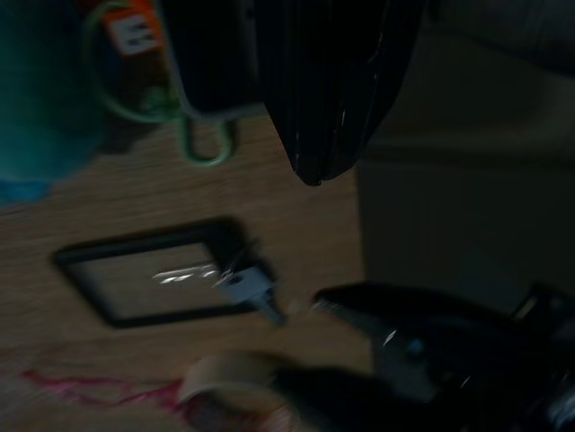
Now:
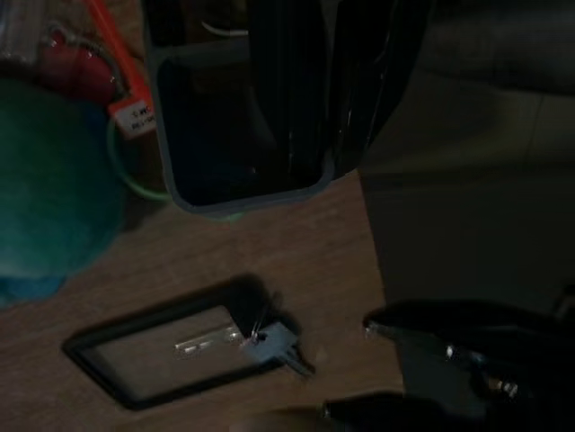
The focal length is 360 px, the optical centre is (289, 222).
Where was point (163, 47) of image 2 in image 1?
out of view
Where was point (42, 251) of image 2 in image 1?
[21, 158]
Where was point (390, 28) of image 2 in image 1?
on the gripper
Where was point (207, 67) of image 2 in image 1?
out of view
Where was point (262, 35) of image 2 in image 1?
on the gripper
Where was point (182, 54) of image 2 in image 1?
out of view
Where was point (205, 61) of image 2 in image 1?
out of view
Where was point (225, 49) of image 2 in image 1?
out of view
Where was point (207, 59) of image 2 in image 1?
out of view
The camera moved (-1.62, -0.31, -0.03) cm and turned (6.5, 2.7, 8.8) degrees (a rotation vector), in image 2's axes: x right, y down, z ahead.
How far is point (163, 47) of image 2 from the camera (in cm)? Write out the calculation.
Same point in image 1: out of view, so can't triangulate
Depth by eye ≈ 10.7 cm
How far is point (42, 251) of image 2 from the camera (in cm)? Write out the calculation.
Same point in image 1: (21, 158)
Lens distortion: small
Without the rotation = (21, 158) rotated by (-6.5, -2.7, -8.8) degrees = (-8, 242)
Parallax in x = -8 − 42 = -50 px
Pixels from centre = -8 − 289 = -297 px
Depth = (focal length × move right − pixels from centre × move ahead) / parallax = (360 × (-1.62) − (-297) × (-0.03)) / (-50) = (-583.2 − 8.91) / (-50) = -592.11 / (-50) = 11.8 cm
